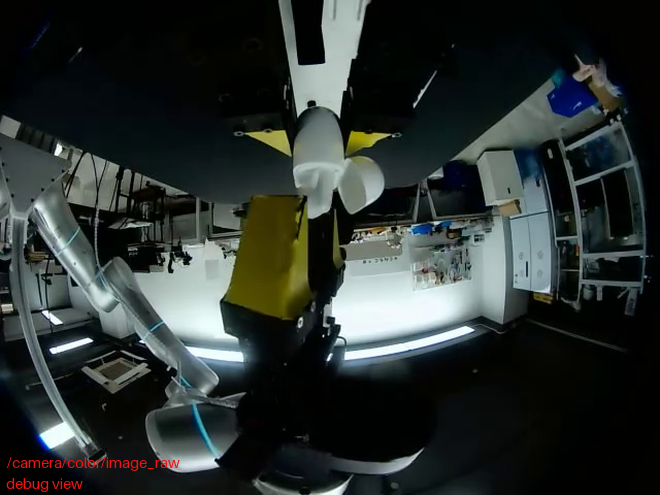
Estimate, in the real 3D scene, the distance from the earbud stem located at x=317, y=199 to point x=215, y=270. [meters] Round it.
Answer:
3.1 metres
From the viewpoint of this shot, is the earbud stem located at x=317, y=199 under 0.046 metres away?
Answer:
No
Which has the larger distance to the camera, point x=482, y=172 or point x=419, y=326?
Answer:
Point x=419, y=326
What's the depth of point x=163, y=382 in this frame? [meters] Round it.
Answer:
2.5 metres
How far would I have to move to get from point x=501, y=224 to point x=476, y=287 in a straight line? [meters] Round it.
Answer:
1.2 metres
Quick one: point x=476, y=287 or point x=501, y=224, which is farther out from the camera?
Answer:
Point x=476, y=287
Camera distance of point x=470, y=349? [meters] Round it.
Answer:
2.5 metres
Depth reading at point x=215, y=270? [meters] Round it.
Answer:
2.8 metres
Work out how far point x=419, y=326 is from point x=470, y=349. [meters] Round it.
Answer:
1.0 metres
